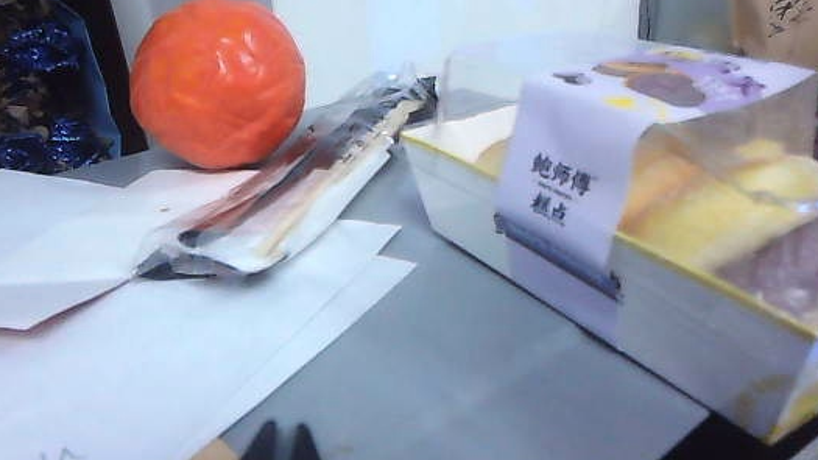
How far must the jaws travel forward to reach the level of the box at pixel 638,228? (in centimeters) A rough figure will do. 7 cm
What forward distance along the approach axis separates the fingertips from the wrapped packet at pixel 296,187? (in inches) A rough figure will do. 6 in
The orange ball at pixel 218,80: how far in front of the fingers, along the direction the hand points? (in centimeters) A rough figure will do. 20 cm
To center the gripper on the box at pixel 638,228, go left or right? right
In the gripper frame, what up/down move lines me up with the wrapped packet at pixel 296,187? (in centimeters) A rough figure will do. down by 6 cm
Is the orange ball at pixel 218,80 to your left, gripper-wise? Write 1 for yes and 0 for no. 1
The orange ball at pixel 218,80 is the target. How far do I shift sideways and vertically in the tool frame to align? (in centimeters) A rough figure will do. left by 5 cm, down by 3 cm
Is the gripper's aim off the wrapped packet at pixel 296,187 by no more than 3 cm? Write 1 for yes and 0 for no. 0
